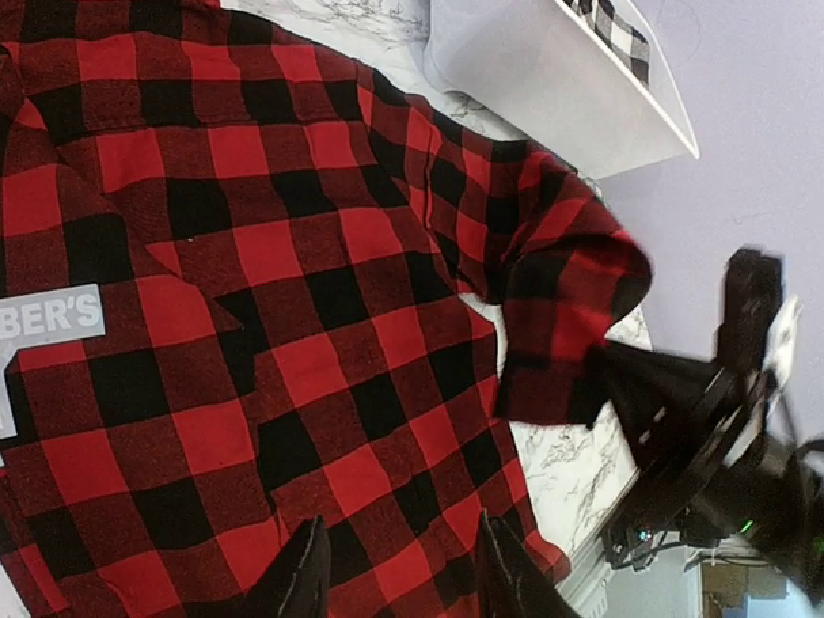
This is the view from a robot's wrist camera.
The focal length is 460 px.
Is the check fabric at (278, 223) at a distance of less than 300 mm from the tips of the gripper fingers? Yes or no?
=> yes
